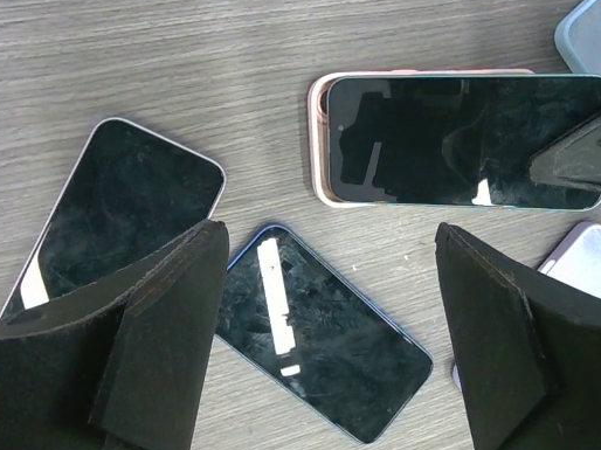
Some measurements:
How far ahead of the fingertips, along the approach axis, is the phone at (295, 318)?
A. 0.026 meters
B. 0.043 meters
A
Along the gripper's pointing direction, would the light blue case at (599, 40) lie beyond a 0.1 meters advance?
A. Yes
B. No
A
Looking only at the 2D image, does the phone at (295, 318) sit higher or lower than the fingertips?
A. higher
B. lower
B
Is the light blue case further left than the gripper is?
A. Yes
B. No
B
